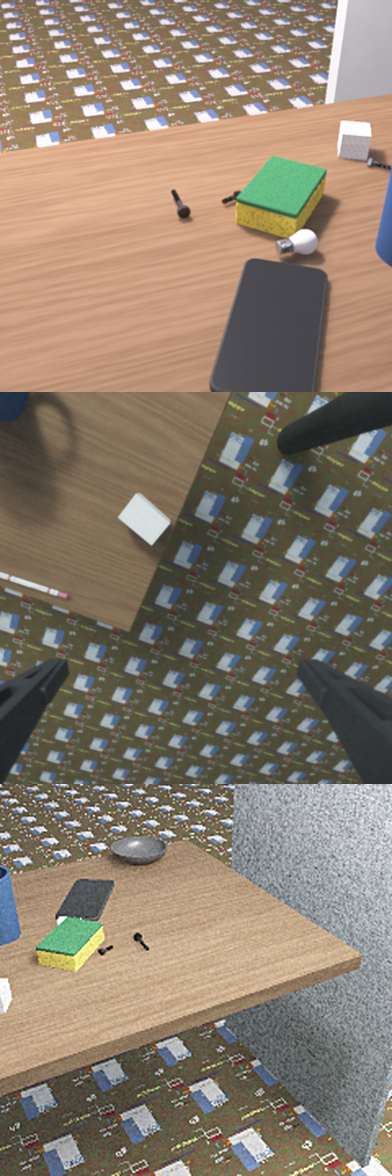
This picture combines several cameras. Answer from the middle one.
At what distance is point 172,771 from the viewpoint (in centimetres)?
144.6

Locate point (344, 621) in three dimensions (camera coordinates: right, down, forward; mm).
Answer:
(648, 146, 1129)

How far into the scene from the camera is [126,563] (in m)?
0.34

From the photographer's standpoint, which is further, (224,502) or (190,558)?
(190,558)

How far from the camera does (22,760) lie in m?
1.34

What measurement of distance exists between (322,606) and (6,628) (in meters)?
1.38

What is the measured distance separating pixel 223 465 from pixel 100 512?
67.0cm

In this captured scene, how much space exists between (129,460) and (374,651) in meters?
1.36

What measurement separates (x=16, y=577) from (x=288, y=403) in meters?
0.92

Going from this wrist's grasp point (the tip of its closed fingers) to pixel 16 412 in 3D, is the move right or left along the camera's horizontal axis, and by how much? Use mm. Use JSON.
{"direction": "left", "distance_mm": 191}

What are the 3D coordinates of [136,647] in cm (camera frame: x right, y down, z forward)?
(-27.4, 27.6, 110.5)

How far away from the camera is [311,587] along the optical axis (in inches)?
41.53

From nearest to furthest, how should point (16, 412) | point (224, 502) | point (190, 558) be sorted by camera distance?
point (16, 412), point (224, 502), point (190, 558)

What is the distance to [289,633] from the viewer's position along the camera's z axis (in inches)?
44.61

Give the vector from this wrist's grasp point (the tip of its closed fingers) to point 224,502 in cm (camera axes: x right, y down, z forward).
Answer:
(10.5, -33.9, 80.7)

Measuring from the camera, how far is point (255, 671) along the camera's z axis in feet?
3.94

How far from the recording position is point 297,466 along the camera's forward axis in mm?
875

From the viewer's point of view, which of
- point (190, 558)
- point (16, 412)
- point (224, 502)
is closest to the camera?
point (16, 412)

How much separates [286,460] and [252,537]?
0.895 feet

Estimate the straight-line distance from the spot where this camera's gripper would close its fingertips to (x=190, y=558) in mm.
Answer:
888

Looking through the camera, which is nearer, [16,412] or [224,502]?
[16,412]

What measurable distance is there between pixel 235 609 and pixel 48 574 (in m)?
0.83

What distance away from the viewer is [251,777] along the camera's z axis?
1507 mm

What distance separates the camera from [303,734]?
1.39 m

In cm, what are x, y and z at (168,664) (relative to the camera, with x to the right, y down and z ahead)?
(-13.2, 36.6, 115.3)
